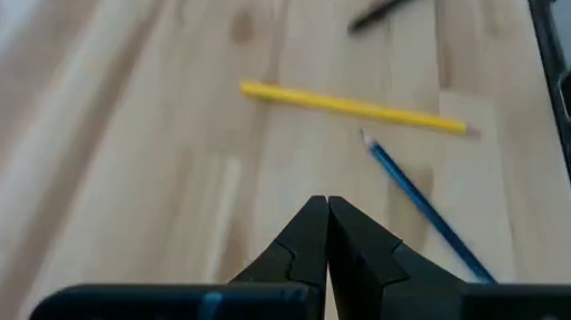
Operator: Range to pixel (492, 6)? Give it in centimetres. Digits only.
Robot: 32.6
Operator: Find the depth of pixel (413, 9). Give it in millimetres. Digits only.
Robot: 312
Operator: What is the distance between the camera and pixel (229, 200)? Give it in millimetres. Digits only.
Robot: 220
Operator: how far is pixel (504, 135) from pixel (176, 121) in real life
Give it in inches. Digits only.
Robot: 9.3
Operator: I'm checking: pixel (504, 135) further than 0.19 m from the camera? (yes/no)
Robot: Yes.
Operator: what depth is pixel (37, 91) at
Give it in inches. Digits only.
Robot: 9.5
